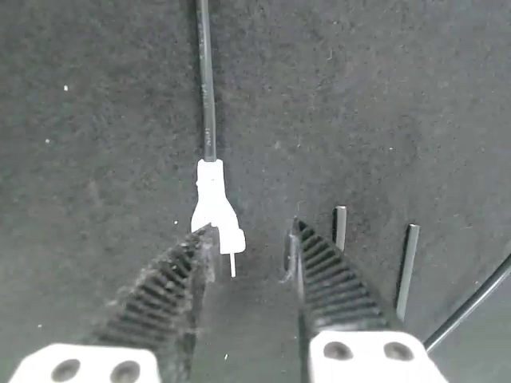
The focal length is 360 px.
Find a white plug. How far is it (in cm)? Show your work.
Pixel: (213, 209)
Endpoints: (191, 226), (234, 213)
Size in pixels = sqrt((234 - 191)**2 + (226 - 213)**2) = 45 px
True size ~ 2.0 cm
Depth = focal length * true size / size in pixels = 360 * 2.0 / 45 = 16.0 cm
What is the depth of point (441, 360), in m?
0.232
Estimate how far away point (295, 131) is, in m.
0.154
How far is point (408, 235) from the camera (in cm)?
19.0
